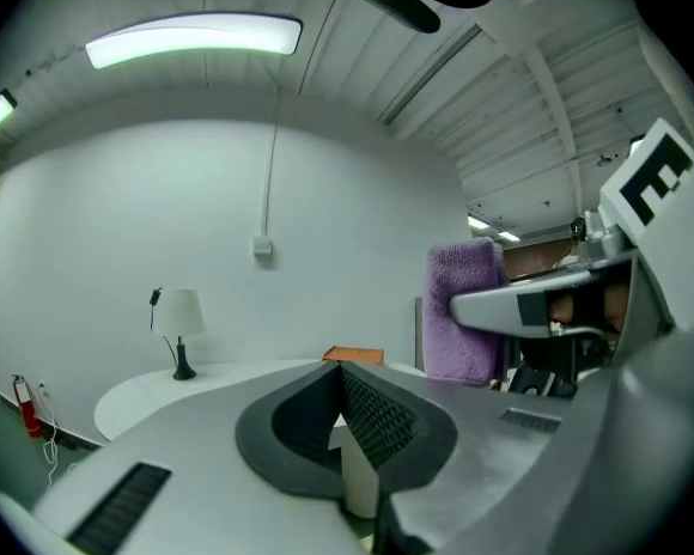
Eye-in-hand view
Q: what's the real distance point (260, 147) to point (175, 225)
Use m. Format: JSON
A: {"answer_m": 0.660}
Q: distance from camera to point (376, 416), in m? Format: JSON
A: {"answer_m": 0.074}
Q: How far away does point (346, 142) sit from the point where this was shot, in m? Format: JSON
A: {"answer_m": 1.143}
Q: How far does the camera sit from point (175, 225), in m? Format: JSON
A: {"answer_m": 0.671}
Q: Estimate the camera's range to point (478, 212). Use m. Format: JSON
A: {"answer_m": 3.118}
Q: What distance is point (312, 202) from the camera at, in m? Format: JSON
A: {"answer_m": 0.993}
